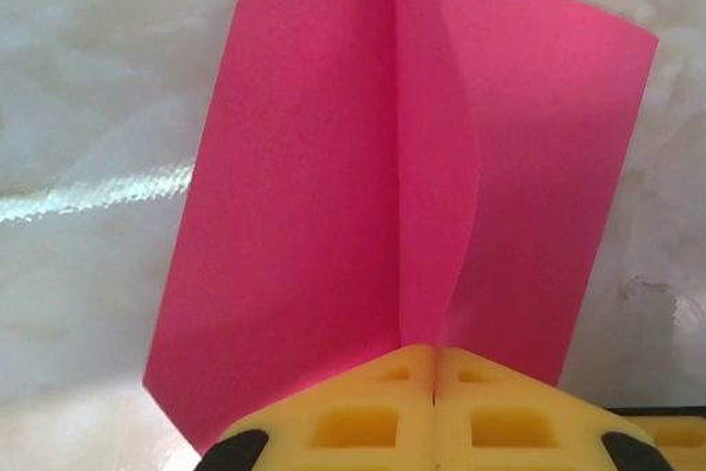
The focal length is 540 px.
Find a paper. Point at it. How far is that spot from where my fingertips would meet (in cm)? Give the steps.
Where the fingertips would meet: pixel (435, 375), depth ≈ 9.4 cm
Paper: pixel (422, 111), depth ≈ 12.0 cm
Forward = object depth - fingertip depth = 12.0 - 9.4 = 2.6 cm
Right of the fingertips ≈ -0.3 cm
Down from the fingertips ≈ -4.9 cm
Distance = √(forward² + right² + down²) = √(2.6² + (-0.3)² + (-4.9)²) = 5.6 cm
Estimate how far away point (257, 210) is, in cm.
11.3
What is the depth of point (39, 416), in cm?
10.7
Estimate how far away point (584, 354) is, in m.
0.14
